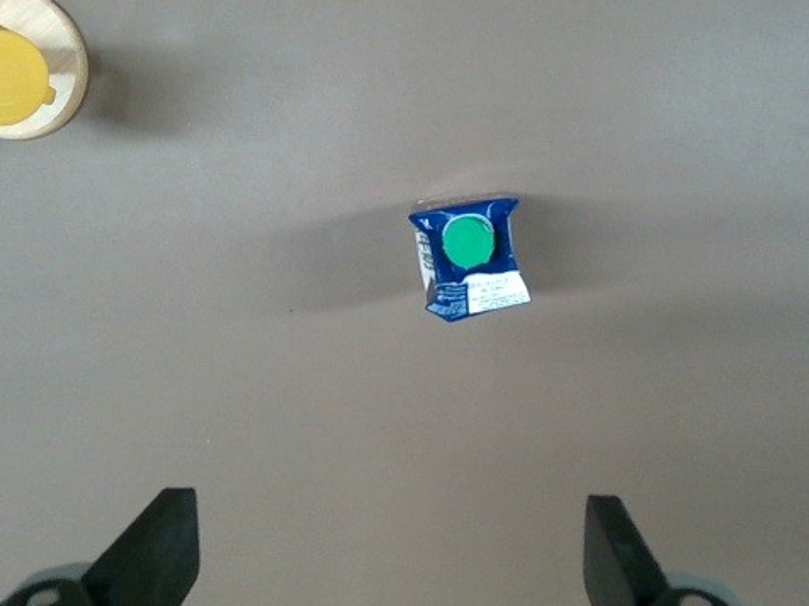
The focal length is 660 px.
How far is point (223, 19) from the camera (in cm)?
57.8
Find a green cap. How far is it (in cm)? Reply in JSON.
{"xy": [468, 233], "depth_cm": 40.5}
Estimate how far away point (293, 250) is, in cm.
61.2
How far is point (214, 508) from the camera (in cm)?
65.3
